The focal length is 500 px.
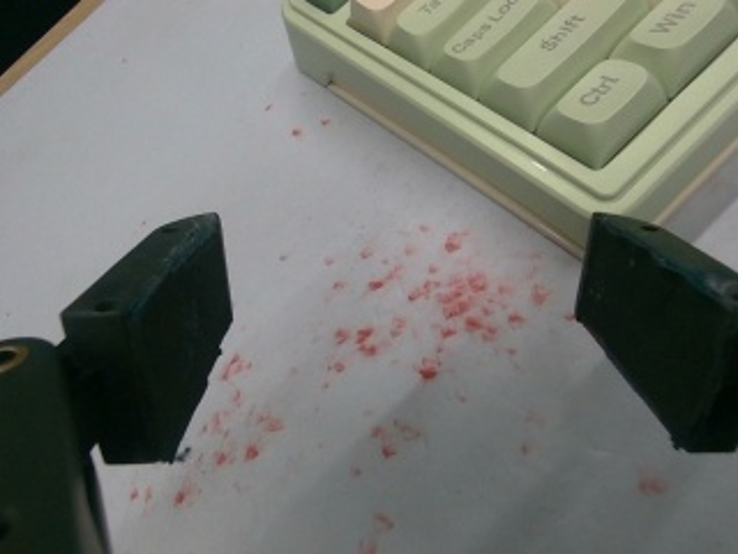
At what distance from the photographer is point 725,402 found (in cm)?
7.6

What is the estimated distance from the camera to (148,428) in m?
0.077

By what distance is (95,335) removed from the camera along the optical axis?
7.1 cm

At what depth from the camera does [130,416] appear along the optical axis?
76 millimetres

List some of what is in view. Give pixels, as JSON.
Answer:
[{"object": "mat", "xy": [443, 301]}]

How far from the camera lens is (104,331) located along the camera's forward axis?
0.071 m
